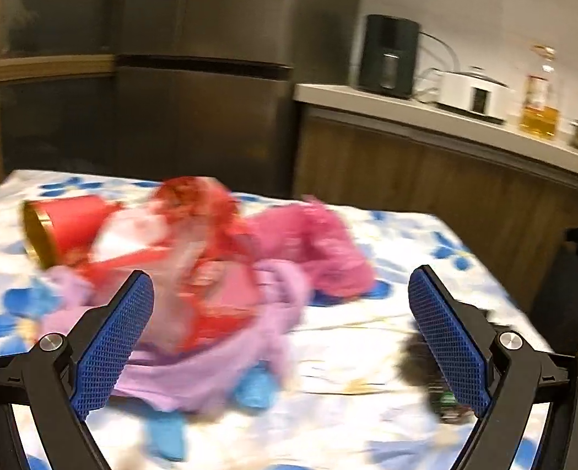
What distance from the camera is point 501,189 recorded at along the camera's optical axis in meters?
0.779

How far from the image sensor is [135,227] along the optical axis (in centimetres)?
20.6

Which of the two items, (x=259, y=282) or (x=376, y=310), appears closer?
(x=259, y=282)

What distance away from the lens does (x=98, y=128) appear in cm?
114.0

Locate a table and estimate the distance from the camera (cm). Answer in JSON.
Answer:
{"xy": [341, 455], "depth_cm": 17.4}

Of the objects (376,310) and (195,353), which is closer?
(195,353)

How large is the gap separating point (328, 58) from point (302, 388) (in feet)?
3.595

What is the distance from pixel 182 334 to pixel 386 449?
14.7 centimetres

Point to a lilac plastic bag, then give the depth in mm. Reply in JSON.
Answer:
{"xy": [220, 361], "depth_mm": 176}

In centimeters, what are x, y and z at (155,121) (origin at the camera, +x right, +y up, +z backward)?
(-45.3, 37.2, -101.9)

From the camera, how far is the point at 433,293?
9.6 cm

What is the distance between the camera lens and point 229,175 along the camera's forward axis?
38.38 inches

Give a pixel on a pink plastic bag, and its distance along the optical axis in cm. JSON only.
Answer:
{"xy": [313, 251], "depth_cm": 30.3}

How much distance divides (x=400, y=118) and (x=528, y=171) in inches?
15.47

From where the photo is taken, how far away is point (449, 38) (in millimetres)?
1087

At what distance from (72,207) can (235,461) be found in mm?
255

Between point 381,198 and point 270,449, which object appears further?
point 381,198

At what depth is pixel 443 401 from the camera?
19.8 cm

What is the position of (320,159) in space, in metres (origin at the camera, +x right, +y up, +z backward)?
(0.095, 0.222, -0.971)

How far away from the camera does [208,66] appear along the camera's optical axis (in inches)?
33.92
